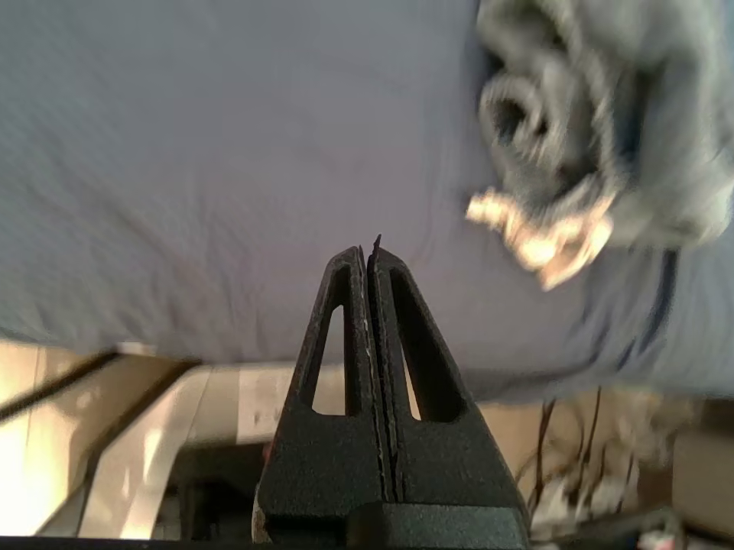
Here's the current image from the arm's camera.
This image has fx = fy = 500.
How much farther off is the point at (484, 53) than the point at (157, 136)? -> 13.9 cm
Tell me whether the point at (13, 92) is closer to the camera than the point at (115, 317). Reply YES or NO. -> YES
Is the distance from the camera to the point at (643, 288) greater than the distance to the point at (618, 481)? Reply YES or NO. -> NO
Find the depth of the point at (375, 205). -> 36.9 cm
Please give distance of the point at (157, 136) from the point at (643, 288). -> 47.6 cm
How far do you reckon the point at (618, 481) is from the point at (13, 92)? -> 156.3 cm
